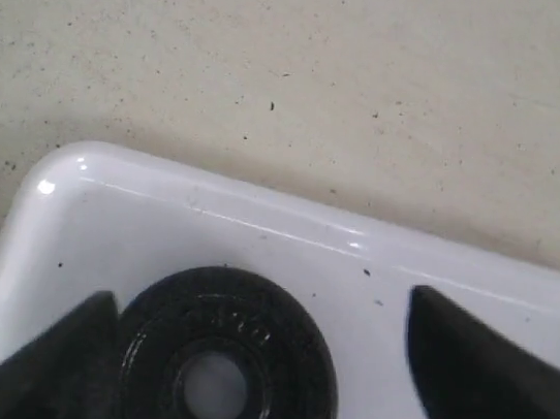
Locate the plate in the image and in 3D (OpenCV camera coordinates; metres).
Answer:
[220,374], at (-0.024, 0.065, 0.205)

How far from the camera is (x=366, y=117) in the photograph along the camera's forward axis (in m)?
0.228

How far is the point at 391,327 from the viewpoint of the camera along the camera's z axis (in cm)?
21.0

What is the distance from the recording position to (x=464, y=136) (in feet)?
0.739

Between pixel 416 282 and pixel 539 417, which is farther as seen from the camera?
pixel 416 282

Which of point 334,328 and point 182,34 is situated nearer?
point 334,328

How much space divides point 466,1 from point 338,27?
61 mm

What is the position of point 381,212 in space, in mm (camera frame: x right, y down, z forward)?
(43, 1, 220)

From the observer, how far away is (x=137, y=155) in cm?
22.0

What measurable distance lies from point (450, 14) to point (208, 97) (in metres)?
0.119

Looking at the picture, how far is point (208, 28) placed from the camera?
9.34 inches

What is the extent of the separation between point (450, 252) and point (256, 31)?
0.132m

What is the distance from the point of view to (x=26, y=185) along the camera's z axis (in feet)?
0.706

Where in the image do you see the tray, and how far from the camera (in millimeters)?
(193, 229), 219 millimeters

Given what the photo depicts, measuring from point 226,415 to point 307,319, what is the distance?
0.048m

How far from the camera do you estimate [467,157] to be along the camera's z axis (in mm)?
223

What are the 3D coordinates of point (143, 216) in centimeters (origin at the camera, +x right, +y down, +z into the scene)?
(-6.0, 0.3, 22.1)

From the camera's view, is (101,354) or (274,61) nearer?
(101,354)

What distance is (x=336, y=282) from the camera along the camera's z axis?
8.40 inches
